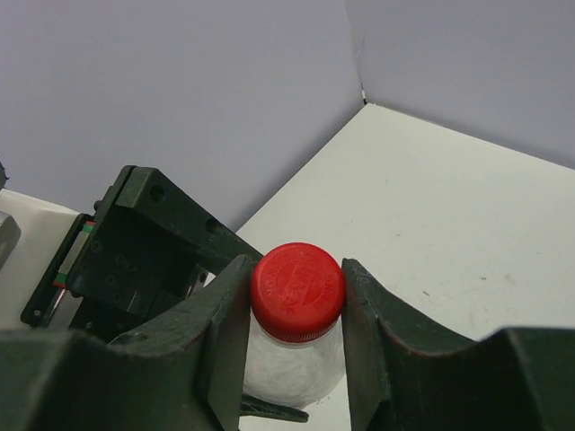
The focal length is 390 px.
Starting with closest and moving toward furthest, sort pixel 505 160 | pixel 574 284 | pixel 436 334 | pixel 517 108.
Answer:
pixel 436 334 → pixel 574 284 → pixel 517 108 → pixel 505 160

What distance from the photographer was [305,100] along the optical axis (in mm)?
824

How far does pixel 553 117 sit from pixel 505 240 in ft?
0.740

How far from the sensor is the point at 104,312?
0.575 ft

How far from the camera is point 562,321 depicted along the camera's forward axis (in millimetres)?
534

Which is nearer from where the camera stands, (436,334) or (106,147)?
(436,334)

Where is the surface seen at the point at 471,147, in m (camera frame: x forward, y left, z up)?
(0.773, -0.373, 0.138)

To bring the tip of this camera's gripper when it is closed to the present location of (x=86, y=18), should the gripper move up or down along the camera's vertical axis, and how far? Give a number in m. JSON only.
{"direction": "up", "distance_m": 0.268}

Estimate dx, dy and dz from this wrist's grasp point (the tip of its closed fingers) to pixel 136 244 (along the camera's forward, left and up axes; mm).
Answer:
(31, 72, 5)

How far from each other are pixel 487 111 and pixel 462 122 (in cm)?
6.9

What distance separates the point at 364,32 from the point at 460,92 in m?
0.233

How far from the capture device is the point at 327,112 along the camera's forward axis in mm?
888

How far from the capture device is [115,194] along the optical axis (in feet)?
0.569

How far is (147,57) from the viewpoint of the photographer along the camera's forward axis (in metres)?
0.570

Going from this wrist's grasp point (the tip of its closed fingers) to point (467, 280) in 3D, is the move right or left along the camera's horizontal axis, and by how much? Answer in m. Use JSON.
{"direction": "right", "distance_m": 0.288}

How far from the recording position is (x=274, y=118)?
30.99 inches

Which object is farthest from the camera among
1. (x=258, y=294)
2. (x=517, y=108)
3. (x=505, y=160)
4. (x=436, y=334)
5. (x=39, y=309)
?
(x=505, y=160)

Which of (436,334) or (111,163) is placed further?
(111,163)

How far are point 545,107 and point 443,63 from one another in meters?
0.195

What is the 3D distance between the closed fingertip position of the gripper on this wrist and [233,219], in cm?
68.7

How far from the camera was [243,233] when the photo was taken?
82.6 centimetres

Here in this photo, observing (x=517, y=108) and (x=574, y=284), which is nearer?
(x=574, y=284)

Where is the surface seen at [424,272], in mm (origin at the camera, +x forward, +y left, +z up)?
(647, -231, -96)

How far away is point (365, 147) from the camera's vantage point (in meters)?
0.867

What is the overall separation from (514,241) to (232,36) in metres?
0.579

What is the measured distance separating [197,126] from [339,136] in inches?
14.51

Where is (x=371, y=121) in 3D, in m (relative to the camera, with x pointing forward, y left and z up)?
(0.912, -0.199, 0.221)
